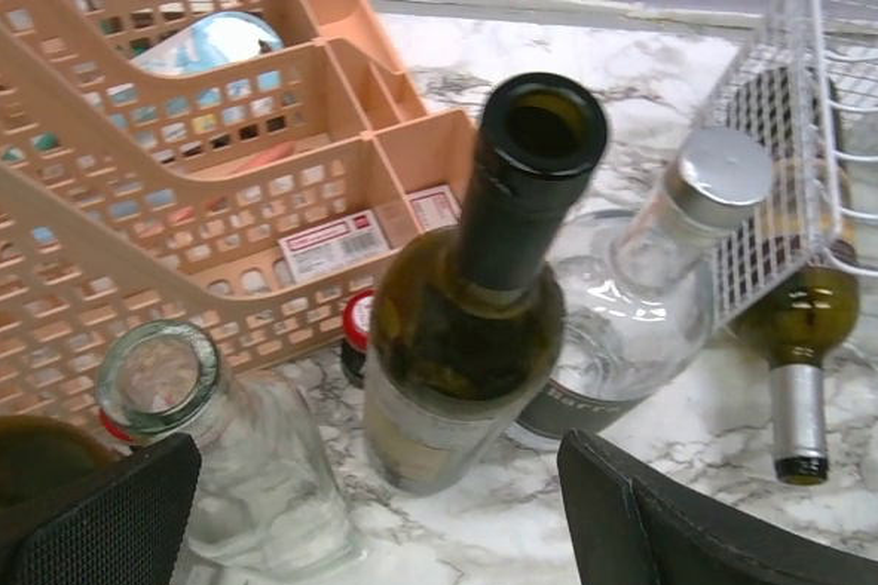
(1) Assuming the lens faces south, is the wine bottle at column 465, row 327 west or east of the silver cap at column 719, row 171?
a: west b: east
Solution: b
(2) After rotating the picture a whole turn, is the wine bottle at column 465, row 327 on the right or left of the silver cap at column 719, row 171?
a: right b: left
Solution: b
